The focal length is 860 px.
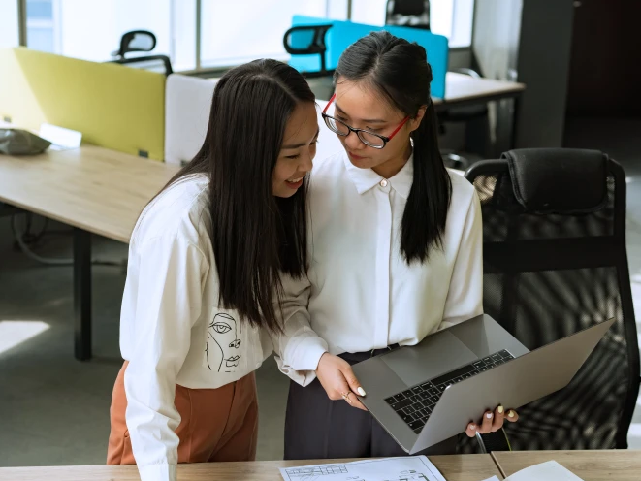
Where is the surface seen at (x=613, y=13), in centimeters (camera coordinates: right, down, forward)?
(290, -225, 853)

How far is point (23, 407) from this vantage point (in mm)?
3067

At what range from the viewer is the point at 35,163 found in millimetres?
3574

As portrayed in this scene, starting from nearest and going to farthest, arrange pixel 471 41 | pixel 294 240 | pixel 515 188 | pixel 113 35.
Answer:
pixel 294 240
pixel 515 188
pixel 113 35
pixel 471 41

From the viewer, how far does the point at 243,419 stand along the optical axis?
1585mm

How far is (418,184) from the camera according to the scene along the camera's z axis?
5.08 ft

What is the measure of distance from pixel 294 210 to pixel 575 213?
0.75 metres

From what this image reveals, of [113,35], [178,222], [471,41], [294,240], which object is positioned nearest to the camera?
[178,222]

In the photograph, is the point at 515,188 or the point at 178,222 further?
the point at 515,188

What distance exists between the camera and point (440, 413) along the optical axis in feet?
4.11

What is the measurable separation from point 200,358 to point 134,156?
2.58 meters

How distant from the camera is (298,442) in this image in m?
1.65

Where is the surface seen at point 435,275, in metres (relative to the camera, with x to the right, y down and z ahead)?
(0.21, 0.06, 1.57)

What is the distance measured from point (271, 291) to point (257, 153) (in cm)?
25

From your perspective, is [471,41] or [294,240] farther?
[471,41]

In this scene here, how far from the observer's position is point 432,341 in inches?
60.7

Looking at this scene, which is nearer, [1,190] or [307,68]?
[1,190]

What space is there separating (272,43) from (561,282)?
182 inches

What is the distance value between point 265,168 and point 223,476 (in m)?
0.51

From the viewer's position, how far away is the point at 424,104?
4.93 ft

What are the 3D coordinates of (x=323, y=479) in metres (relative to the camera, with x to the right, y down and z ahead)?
(0.00, 0.39, 1.41)

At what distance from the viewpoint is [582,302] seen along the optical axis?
1962 millimetres

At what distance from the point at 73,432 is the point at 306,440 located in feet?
5.07
